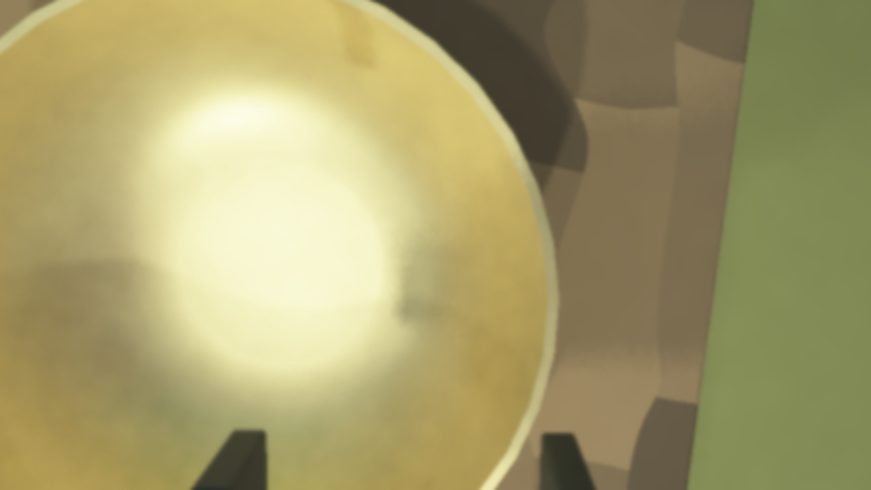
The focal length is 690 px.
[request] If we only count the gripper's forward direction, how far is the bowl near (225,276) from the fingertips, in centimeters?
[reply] 10.6 cm
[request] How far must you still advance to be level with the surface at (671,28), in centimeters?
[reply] 11.1 cm
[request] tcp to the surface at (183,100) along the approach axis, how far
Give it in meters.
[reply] 0.093 m
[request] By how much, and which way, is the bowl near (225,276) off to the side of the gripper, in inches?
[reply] 2.9 in to the left
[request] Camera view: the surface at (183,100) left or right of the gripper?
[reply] left
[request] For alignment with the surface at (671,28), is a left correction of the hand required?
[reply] no
